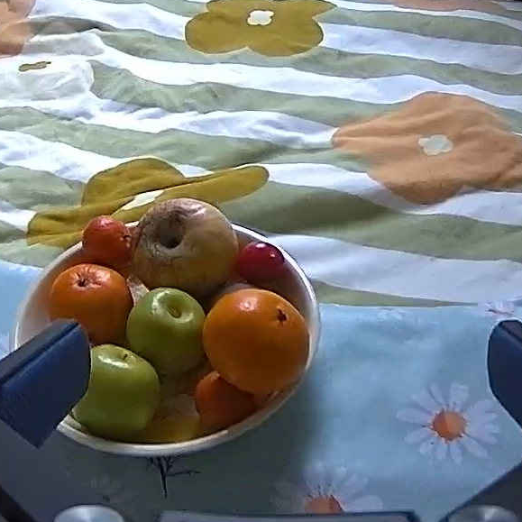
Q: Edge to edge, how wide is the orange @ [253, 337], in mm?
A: It's about 61 millimetres across.
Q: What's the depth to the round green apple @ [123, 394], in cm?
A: It's roughly 34.9 centimetres from the lens.
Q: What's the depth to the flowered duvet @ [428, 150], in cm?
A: Depth: 91.4 centimetres.
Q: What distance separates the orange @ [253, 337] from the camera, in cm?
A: The depth is 35.5 centimetres.
